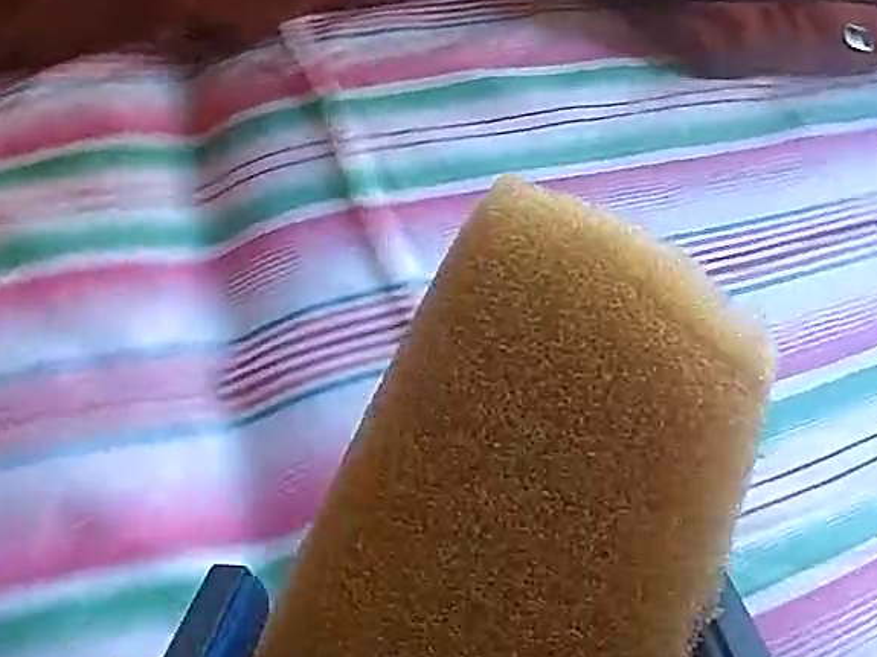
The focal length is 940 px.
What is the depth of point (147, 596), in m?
0.23
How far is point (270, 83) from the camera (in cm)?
36.7
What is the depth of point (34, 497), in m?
0.24
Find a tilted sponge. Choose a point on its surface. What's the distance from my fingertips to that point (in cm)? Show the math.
Where the fingertips would meet: at (461, 582), depth: about 13.1 cm
Tilted sponge: at (510, 538), depth: about 9.8 cm
Forward = object depth - fingertip depth = 9.8 - 13.1 = -3.3 cm
Right of the fingertips: about 0.5 cm
Down from the fingertips: about -1.3 cm
Total distance = sqrt(forward^2 + right^2 + down^2) = sqrt((-3.3)^2 + 0.5^2 + (-1.3)^2) = 3.6 cm
